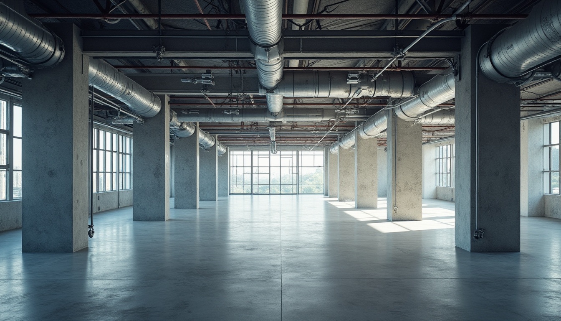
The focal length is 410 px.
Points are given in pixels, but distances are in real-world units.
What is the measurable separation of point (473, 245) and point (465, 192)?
1.14 meters

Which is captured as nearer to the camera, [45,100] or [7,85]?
[45,100]

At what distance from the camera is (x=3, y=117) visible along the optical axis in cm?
1316

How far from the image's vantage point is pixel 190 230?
12.2 m

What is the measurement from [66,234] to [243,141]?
23.0 metres

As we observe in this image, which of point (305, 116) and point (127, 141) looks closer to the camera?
point (305, 116)

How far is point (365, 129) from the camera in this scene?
18.7 metres

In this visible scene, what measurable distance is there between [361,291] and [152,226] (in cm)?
934

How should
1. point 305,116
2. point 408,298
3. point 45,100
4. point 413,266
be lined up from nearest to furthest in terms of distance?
point 408,298
point 413,266
point 45,100
point 305,116

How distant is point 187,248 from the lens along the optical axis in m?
9.26

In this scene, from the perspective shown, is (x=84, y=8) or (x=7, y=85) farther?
(x=7, y=85)

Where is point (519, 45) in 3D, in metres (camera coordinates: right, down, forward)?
(4.14, -1.99, 7.12)

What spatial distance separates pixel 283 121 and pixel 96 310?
12466 millimetres

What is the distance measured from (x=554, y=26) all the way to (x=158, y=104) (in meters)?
11.6

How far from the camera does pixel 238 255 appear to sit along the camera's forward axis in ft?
27.3

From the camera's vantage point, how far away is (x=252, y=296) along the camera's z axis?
5.45 meters

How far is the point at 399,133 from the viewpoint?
49.3ft

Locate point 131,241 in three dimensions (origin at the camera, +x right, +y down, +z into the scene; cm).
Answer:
(-370, 201, 1017)

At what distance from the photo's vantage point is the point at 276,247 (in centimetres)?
937

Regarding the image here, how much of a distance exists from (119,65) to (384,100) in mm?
9790

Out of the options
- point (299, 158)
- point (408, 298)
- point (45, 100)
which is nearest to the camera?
point (408, 298)

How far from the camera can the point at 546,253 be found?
8.73m

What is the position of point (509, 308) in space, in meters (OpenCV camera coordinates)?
(2.76, 1.79, 4.96)
